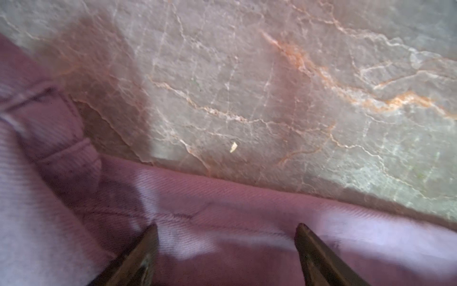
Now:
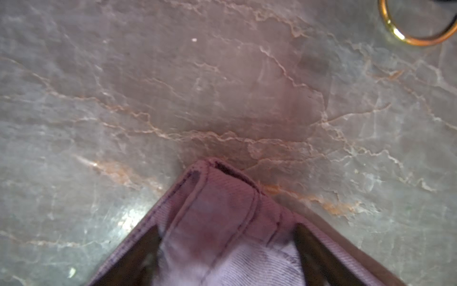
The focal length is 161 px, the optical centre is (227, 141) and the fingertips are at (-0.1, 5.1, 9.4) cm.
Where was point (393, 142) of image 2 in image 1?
out of view
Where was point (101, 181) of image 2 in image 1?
[279, 61]
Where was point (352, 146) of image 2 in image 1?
out of view
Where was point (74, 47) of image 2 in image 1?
out of view
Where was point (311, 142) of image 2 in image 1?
out of view
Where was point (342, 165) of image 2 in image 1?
out of view
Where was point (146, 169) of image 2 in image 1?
[321, 58]
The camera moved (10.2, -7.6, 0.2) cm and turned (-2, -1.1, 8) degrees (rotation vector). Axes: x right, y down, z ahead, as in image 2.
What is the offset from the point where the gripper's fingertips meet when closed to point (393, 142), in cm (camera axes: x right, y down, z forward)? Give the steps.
In image 1: out of view, so can't triangulate
Estimated depth ≈ 10.6 cm
Right of the camera = (x - centre x) × depth / focal length = (393 - 227) × 10.6 / 161 = 10.9 cm
Down from the camera = (y - centre y) × depth / focal length = (142 - 141) × 10.6 / 161 = 0.1 cm
Offset = (right, down, depth) - fingertips = (10.9, 0.1, 10.6) - (-0.1, 5.1, 9.4) = (11.0, -5.0, 1.2) cm
Between the fingers? no
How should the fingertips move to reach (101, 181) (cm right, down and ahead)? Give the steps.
In image 1: (279, 61)
Lens distortion: small
With the camera's turn undone = (279, 61) rotated by (2, 1.1, -8) degrees = (271, 46)
Shift in x = 271 - 101 = 170 px
Pixels from centre = 271 - 227 = 44 px
Depth = (focal length × move right - pixels from centre × move ahead) / shift = (161 × 10.2 - 44 × 0.2) / 170 = (1642.2 - 8.8) / 170 = 1633.4 / 170 = 9.6 cm
Right of the camera ≈ -7.5 cm
Down from the camera ≈ 2.2 cm
Offset = (right, down, depth) - fingertips = (-7.5, 2.2, 9.6) - (-0.1, 5.1, 9.4) = (-7.4, -2.9, 0.2) cm
Between the fingers? no
